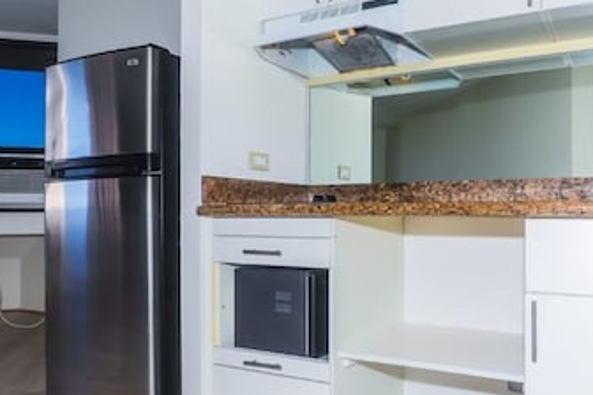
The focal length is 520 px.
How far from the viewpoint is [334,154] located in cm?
234

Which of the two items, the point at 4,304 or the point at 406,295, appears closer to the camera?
the point at 406,295

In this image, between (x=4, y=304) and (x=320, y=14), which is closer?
(x=320, y=14)

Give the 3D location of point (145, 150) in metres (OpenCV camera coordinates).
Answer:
(-0.51, -0.16, 1.94)

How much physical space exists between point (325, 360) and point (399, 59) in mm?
1168

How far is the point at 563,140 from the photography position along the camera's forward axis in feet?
5.75

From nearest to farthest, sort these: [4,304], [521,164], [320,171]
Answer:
[521,164]
[320,171]
[4,304]

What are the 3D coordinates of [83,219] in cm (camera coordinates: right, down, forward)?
(-76, 8, 207)

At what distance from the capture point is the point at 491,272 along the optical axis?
6.13ft

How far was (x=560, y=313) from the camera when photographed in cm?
123

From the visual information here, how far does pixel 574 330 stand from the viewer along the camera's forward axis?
1204 millimetres

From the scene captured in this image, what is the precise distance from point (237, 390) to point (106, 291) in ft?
1.96

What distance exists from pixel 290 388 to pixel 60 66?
1482 millimetres

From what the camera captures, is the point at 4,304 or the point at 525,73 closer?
the point at 525,73

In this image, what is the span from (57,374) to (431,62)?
74.3 inches

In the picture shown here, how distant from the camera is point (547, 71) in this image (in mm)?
1809

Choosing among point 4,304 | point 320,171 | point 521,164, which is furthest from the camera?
point 4,304

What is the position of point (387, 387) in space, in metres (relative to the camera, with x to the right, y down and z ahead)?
(0.35, 0.72, 1.94)

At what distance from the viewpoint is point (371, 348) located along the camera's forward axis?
168cm

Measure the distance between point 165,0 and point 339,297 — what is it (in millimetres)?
2234

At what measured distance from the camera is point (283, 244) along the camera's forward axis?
175 centimetres

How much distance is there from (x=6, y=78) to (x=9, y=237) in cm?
131

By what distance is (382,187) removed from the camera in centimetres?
216
